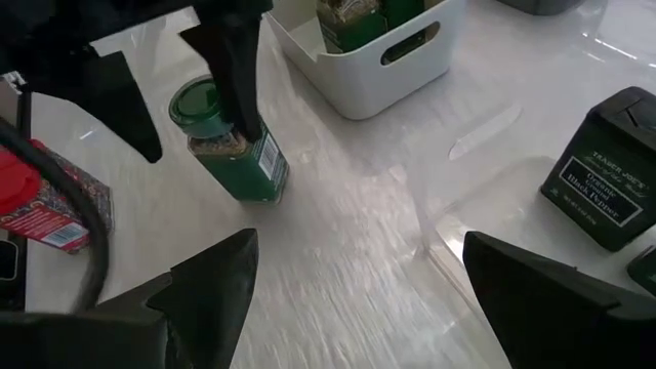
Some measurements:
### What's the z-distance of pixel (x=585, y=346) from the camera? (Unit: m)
0.062 m

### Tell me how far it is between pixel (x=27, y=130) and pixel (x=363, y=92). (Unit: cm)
45.4 cm

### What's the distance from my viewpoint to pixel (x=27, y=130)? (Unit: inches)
17.0 in

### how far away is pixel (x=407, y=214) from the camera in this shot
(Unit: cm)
25.5 cm

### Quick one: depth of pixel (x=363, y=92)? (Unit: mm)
278 mm

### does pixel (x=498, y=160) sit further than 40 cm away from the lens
no

